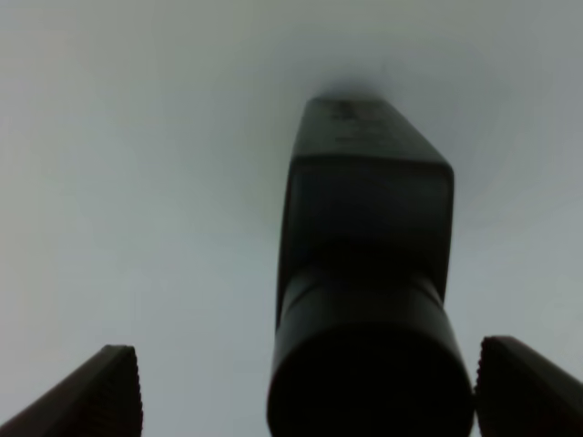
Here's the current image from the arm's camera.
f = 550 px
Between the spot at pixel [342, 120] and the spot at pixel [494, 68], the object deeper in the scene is the spot at pixel [494, 68].
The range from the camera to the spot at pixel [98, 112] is 20.7 cm.
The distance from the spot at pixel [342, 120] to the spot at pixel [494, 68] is 7.8 cm.
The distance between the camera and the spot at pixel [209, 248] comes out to 22.3 cm.
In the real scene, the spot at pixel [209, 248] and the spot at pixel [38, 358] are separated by 9.1 cm, point to point.
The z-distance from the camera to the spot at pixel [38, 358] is 24.0 cm.
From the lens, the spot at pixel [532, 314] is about 22.9 cm away.
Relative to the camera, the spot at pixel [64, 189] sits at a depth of 21.6 cm.
